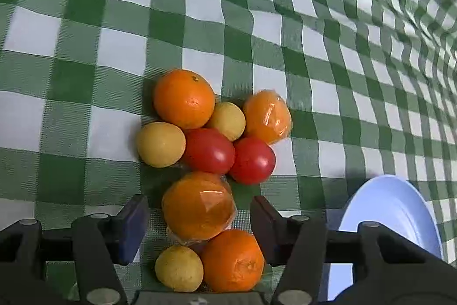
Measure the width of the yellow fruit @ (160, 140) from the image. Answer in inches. 1.1in
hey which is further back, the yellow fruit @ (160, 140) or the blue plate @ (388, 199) The blue plate
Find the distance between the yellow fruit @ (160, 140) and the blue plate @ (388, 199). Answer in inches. 9.2in
